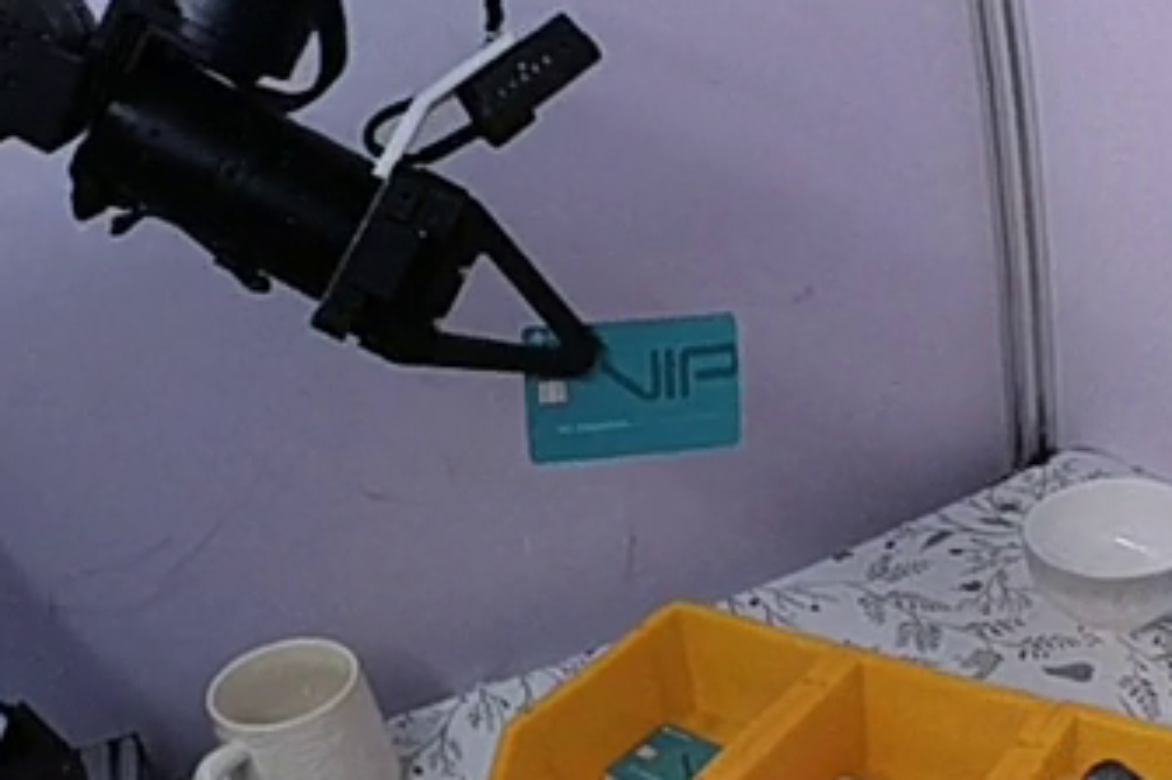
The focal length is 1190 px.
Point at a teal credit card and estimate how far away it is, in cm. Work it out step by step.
Position in the image: (659, 393)
Endpoints: (525, 398), (741, 380)
Size in pixels = sqrt((741 - 525)^2 + (398 - 380)^2) = 217 px
Real size: about 8.6 cm
Depth = focal length * real size / size in pixels = 1190 * 8.6 / 217 = 47.2 cm
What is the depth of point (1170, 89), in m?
0.71
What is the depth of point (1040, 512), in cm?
68.7
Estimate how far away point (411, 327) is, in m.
0.43
